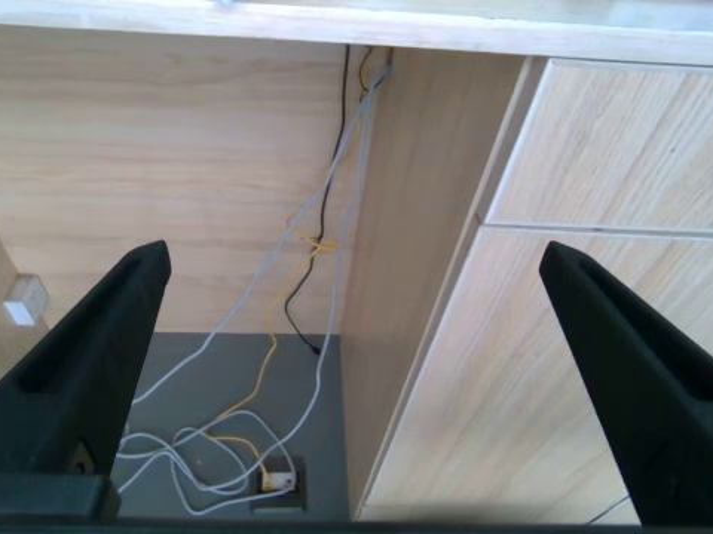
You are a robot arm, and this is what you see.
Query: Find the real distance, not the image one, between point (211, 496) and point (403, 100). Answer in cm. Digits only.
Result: 85
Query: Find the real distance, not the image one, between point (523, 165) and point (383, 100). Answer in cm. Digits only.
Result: 46
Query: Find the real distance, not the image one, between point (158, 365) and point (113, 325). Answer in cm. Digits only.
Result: 119
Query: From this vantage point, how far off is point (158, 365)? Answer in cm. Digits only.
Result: 119
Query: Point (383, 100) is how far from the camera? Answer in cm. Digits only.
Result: 76
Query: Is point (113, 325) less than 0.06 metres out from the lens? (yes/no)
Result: No.
